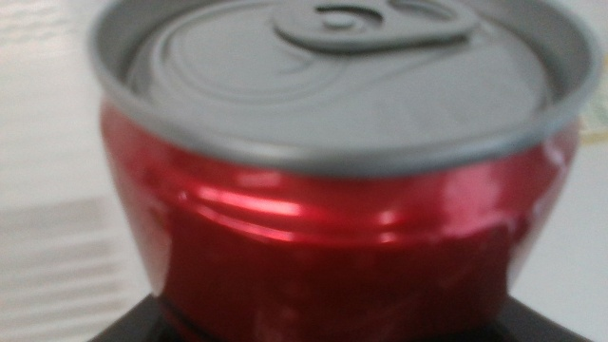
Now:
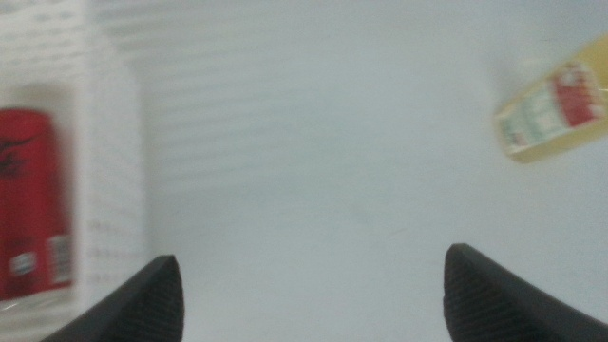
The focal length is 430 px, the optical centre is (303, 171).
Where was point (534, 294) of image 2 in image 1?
on the gripper
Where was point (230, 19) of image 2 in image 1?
out of view
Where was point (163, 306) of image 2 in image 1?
on the gripper
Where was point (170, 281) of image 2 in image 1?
on the gripper
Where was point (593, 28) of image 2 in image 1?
out of view
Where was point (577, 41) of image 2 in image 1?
out of view
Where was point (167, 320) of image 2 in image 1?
on the gripper
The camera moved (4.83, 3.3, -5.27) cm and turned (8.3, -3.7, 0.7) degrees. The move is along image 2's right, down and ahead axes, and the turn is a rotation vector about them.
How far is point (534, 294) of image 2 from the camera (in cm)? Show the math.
In image 1: it moves with the camera, so can't triangulate
Depth ≈ 8.9 cm
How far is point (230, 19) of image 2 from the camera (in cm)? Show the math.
In image 1: out of view, so can't triangulate
Depth ≈ 44.7 cm
